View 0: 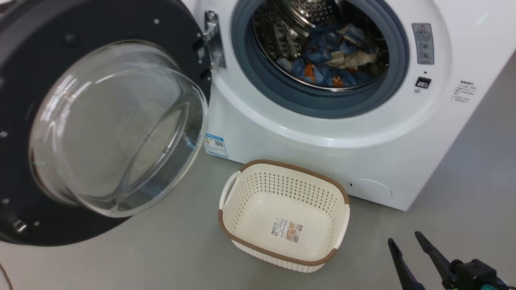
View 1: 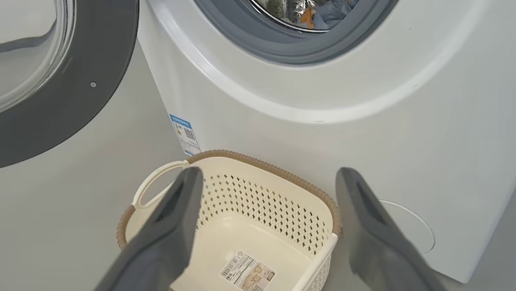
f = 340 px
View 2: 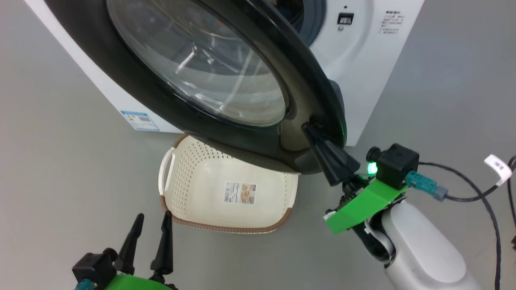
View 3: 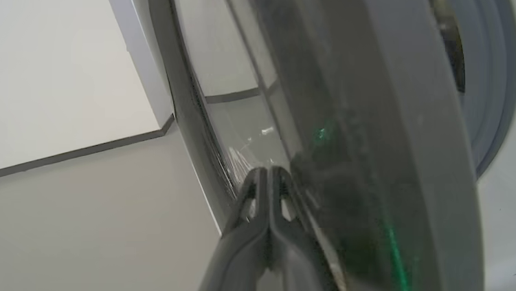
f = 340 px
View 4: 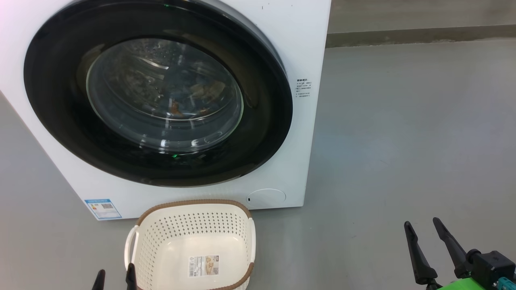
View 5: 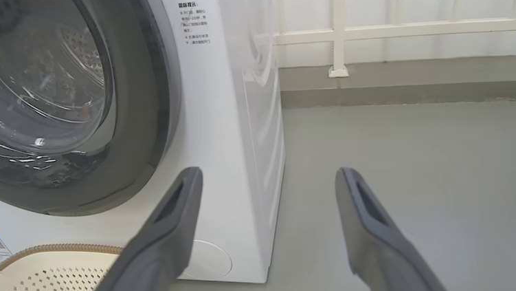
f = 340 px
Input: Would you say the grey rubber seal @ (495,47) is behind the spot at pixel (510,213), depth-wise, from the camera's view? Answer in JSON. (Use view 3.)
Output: {"value": false}
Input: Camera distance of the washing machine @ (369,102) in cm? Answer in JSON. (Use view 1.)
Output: {"value_cm": 36.0}
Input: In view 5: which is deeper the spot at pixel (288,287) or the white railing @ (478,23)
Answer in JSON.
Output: {"value": "white railing @ (478,23)"}
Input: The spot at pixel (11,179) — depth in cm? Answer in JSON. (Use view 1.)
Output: {"value_cm": 79.3}
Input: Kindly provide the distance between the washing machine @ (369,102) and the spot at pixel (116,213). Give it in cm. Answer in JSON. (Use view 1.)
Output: {"value_cm": 50.8}
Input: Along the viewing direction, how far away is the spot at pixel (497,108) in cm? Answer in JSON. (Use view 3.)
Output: {"value_cm": 20.9}
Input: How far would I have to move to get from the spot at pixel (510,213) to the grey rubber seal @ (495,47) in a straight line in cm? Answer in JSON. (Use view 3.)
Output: {"value_cm": 12.3}
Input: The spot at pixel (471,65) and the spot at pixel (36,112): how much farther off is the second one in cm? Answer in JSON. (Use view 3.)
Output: {"value_cm": 103.1}
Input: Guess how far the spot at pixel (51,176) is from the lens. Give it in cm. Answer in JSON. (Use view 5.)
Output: {"value_cm": 46.6}
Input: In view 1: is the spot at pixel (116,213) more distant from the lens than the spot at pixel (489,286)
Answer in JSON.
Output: {"value": true}
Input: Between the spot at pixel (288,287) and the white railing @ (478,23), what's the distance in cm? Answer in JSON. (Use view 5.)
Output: {"value_cm": 93.5}
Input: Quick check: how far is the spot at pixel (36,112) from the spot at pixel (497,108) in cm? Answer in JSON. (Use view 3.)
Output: {"value_cm": 142.9}
